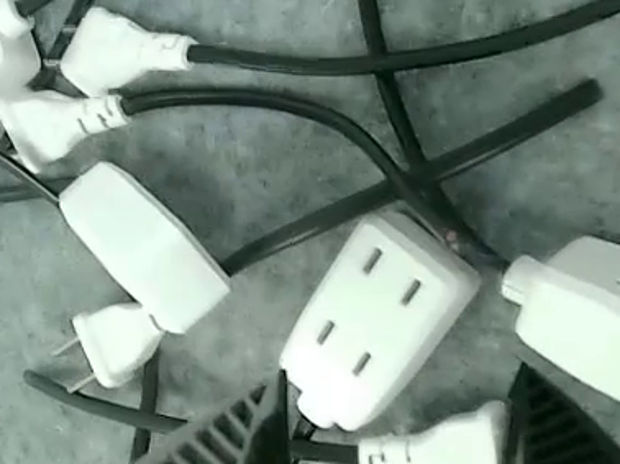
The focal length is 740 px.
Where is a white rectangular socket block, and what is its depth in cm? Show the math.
Pixel: (394, 289)
Opposite edges: (304, 414), (432, 237)
Size in the image = sqrt((432 - 304)^2 + (414 - 237)^2) = 218 px
Physical size ≈ 5.4 cm
Depth = focal length * physical size / size in the image = 740 * 5.4 / 218 = 18.3 cm
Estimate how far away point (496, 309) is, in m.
0.174
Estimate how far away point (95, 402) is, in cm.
22.5
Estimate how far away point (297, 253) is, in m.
0.194
